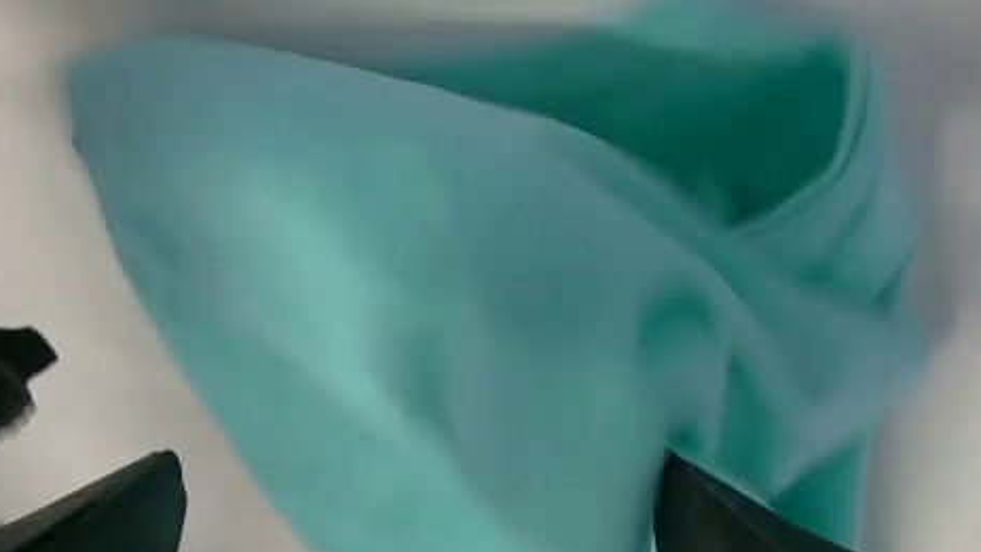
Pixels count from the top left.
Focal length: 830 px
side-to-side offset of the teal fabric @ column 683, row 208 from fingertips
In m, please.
Right by 0.053 meters.
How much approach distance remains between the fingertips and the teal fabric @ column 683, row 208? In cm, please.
5.1 centimeters.
